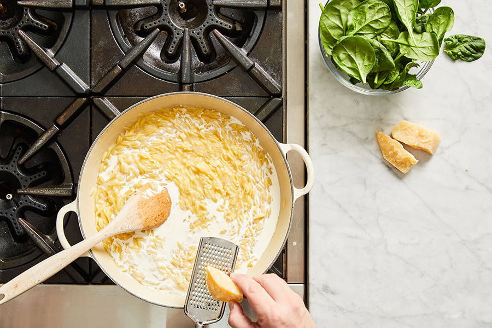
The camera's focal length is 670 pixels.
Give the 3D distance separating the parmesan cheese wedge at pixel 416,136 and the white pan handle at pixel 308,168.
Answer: 18.2 cm
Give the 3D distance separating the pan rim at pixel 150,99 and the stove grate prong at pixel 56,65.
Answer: 16.1 cm
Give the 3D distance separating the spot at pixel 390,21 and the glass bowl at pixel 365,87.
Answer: 10.1 cm
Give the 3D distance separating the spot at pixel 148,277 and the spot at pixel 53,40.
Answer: 38.9 cm
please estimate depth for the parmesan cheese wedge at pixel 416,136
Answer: 98.5 cm
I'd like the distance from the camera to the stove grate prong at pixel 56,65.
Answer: 97.1 cm
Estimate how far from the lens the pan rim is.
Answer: 92.3 cm
